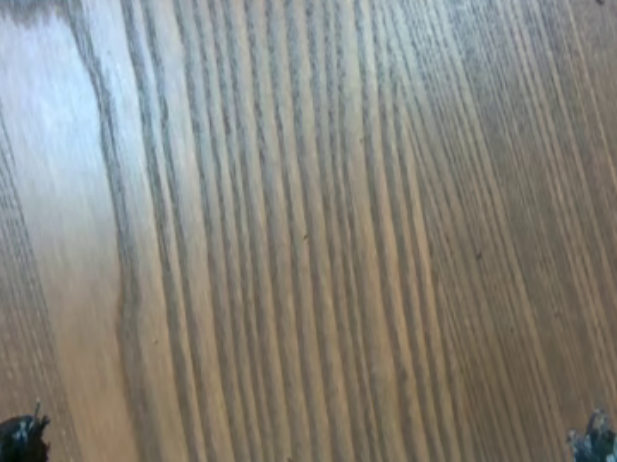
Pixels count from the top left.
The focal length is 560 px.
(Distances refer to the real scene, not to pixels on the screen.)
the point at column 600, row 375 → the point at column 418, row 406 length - 0.061 m
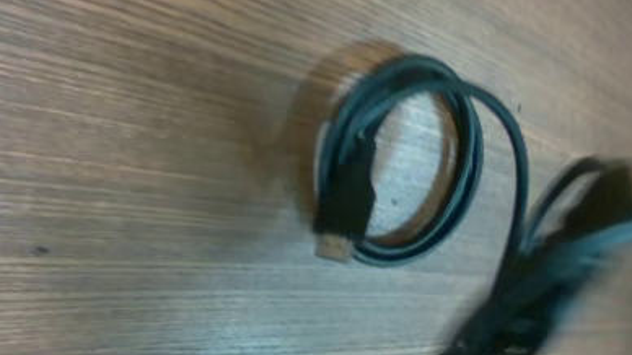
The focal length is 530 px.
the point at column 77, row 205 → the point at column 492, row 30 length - 0.206 m
